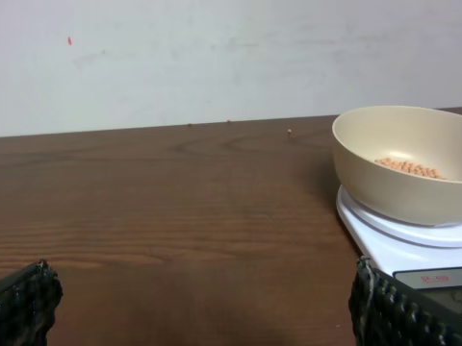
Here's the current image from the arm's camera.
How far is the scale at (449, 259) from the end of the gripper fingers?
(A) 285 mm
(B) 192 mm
(A)
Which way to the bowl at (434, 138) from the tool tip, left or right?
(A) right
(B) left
(A)
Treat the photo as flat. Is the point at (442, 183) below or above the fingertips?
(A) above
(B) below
(A)
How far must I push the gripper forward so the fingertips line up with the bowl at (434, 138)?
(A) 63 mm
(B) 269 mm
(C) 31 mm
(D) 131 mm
(B)
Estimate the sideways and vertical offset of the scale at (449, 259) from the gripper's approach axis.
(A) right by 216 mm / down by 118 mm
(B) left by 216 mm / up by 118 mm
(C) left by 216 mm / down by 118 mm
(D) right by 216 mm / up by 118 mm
(A)
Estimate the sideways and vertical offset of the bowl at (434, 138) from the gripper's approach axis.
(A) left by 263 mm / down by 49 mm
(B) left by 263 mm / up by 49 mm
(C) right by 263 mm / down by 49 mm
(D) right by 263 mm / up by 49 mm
(C)
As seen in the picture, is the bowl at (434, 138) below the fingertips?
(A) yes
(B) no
(B)
